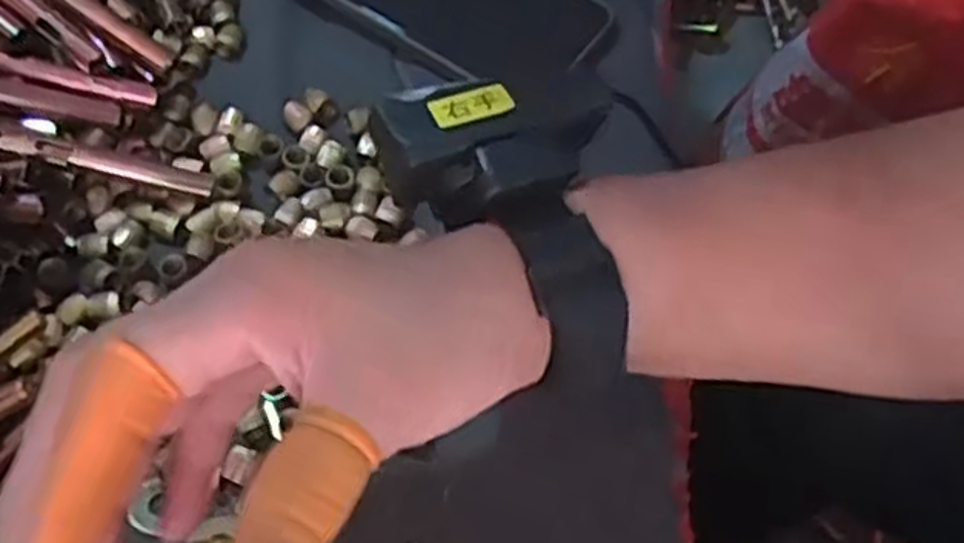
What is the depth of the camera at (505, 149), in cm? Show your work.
Edge pixels: (376, 152), (611, 105)
True size ≈ 7.2 cm
Apparent size = √((611 − 376)² + (152 − 105)²) = 240 px
Focal length ≈ 980 px
Depth = focal length × true size / apparent size = 980 × 7.2 / 240 = 29.4 cm
